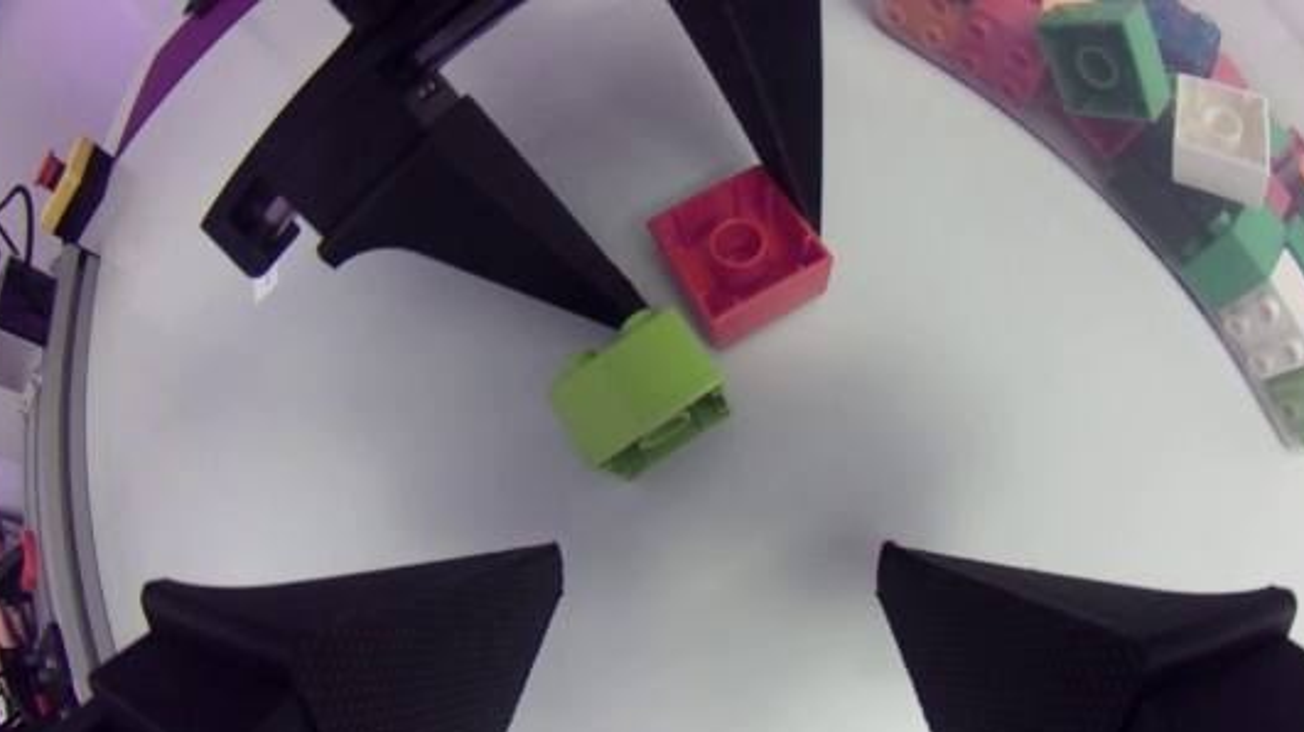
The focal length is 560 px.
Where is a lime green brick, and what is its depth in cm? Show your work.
Position in the image: (637, 391)
Opposite edges: (570, 437), (704, 350)
Size in the image = sqrt((704 - 570)**2 + (437 - 350)**2) = 160 px
Actual size ~ 3.2 cm
Depth = focal length * actual size / size in the image = 560 * 3.2 / 160 = 11.2 cm
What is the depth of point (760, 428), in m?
0.136
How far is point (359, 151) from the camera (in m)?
0.073
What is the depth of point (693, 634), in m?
0.127
